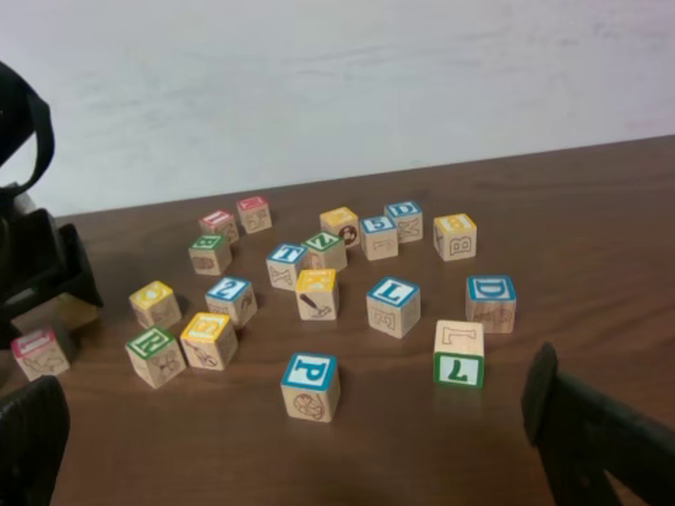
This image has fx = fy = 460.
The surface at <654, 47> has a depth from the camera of 0.565 m.
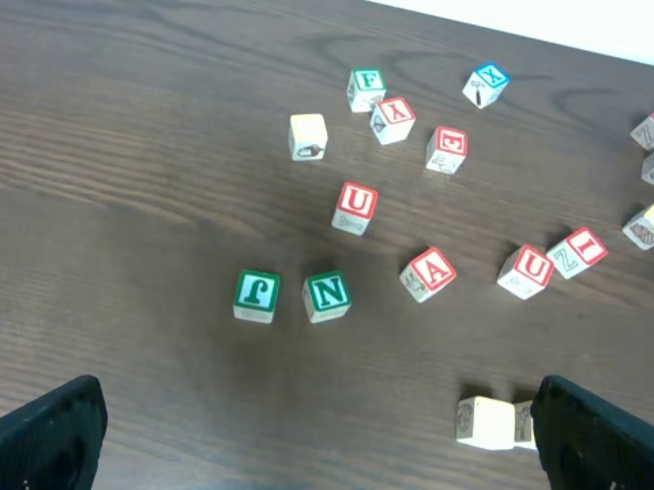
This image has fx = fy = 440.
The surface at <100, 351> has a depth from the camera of 0.321 m.
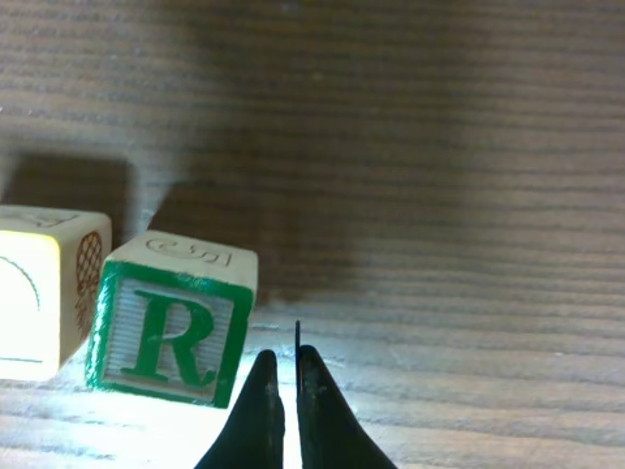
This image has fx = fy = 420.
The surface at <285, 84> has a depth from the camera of 0.104 m.
